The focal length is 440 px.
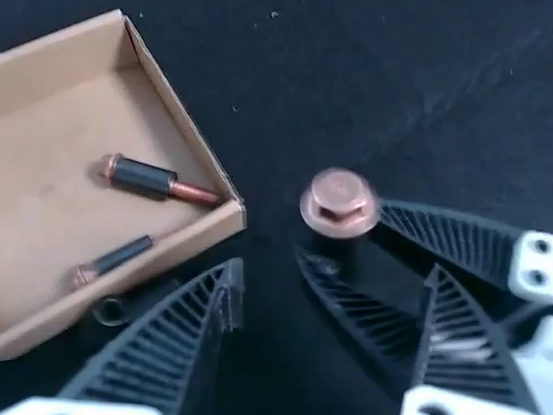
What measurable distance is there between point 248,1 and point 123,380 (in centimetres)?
34.1

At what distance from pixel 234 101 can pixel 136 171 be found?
0.290 ft

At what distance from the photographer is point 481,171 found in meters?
0.289

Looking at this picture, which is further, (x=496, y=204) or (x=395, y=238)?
(x=496, y=204)

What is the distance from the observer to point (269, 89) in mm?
327

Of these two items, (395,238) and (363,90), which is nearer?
(395,238)

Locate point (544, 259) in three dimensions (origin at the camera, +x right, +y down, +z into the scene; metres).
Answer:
(0.075, 0.015, 0.123)

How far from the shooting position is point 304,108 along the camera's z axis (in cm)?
31.8

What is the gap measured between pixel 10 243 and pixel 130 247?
8.5cm

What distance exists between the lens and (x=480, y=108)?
307 millimetres

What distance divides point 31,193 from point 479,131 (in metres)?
0.304

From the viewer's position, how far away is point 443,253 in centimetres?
13.9

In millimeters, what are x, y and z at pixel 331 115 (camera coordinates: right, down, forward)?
(39, -65, 314)

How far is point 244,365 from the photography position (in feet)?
0.828

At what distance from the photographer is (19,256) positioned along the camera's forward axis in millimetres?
285

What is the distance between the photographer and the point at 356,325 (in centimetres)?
12.5

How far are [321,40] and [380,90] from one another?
0.204 ft

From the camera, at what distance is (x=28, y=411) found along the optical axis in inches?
2.88

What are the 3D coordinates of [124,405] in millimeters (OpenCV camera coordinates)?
(-27, 35, 80)

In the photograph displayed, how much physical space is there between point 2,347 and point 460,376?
0.777 feet

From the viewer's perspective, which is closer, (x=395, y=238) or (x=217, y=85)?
(x=395, y=238)
